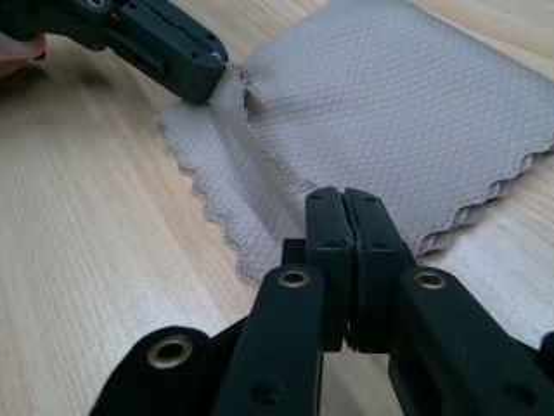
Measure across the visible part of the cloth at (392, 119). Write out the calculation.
Actual span ≈ 11.7 cm
Opposite edges: (224, 228), (497, 53)
Span in pixels = √((497 − 224)² + (228 − 53)²) = 324 px
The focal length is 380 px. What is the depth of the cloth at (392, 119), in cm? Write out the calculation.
Distance from the camera = focal length × actual span ÷ span in pixels = 380 × 11.7 ÷ 324 = 13.7 cm
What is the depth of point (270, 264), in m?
0.111
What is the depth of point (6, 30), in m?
0.149
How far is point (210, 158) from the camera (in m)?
0.153
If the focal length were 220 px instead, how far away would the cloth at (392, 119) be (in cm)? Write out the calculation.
Distance from the camera = focal length × actual span ÷ span in pixels = 220 × 11.7 ÷ 324 = 7.9 cm
